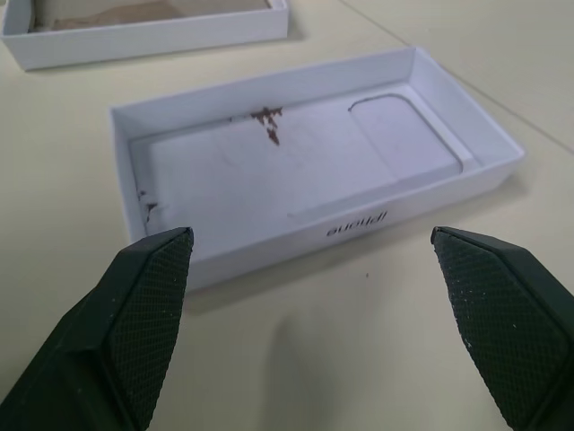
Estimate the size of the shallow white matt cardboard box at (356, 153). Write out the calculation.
True span ≈ 21.6 cm
Opposite edges: (124, 204), (495, 123)
Span in the image = √((495 − 124)² + (204 − 123)²) = 380 px
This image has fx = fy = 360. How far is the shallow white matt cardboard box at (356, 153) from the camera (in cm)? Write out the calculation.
Depth = focal length × true span ÷ span in the image = 360 × 21.6 ÷ 380 = 20.5 cm
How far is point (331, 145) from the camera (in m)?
0.228
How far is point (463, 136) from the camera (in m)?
0.231
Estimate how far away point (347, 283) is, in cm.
17.0
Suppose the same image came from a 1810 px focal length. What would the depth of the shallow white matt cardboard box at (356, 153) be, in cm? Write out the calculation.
Depth = focal length × true span ÷ span in the image = 1810 × 21.6 ÷ 380 = 102.9 cm
